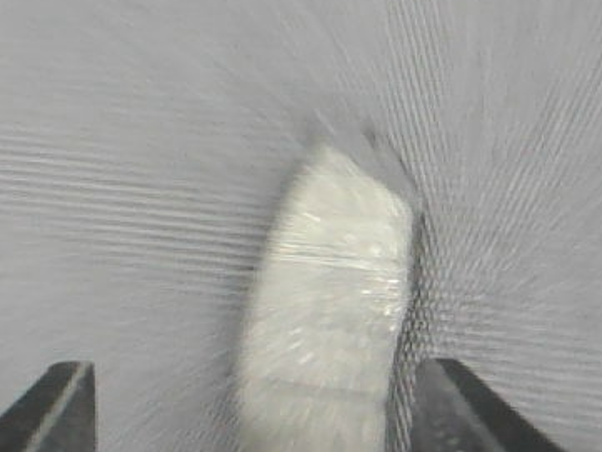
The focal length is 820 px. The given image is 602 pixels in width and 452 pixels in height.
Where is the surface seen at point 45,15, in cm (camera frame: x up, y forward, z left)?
(5.7, 22.1, 6.9)

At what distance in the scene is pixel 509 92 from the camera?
20.7 cm

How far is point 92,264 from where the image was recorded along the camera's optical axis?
219 millimetres

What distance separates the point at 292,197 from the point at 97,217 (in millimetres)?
53

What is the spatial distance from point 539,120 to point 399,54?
0.125 feet

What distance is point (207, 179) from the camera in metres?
0.215

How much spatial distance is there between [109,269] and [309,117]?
0.219 feet

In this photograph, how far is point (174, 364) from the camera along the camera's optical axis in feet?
0.710

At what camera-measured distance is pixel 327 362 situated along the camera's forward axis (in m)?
0.211

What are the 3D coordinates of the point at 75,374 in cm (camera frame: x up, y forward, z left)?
(-2.0, 10.9, 3.0)

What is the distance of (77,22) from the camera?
0.720 feet

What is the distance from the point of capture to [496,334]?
0.209 meters

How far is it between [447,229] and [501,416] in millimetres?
112

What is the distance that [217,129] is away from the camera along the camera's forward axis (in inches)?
8.47

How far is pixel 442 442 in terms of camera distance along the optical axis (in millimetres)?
105

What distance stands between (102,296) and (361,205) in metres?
0.073

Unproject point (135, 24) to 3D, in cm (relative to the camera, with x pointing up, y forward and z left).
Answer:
(5.4, 21.8, 4.4)

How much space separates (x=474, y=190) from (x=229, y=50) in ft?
0.237
